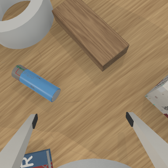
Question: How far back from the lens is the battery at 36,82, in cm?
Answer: 19.8 centimeters

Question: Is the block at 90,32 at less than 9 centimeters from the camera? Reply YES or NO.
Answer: NO

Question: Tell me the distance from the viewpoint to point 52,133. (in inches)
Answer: 7.9 inches

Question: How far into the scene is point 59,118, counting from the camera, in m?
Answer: 0.206 meters

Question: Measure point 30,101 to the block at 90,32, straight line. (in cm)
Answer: 12.6 centimeters

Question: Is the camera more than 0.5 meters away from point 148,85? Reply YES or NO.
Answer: NO

